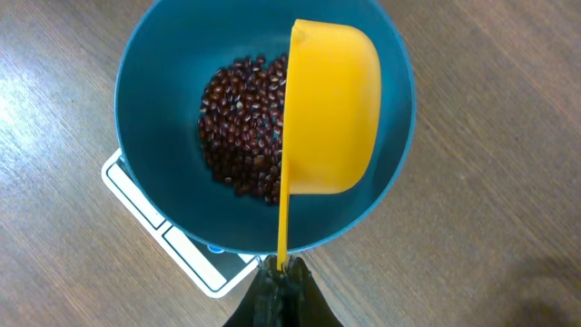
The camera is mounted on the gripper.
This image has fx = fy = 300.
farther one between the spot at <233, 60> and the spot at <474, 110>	The spot at <474, 110>
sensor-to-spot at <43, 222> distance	27.1 cm
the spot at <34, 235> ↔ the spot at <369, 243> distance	30.9 cm
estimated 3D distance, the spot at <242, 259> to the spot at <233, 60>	16.0 cm
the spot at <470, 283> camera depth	26.0 cm
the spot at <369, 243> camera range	26.3 cm
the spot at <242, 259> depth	24.4 cm
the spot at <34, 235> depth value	27.1 cm
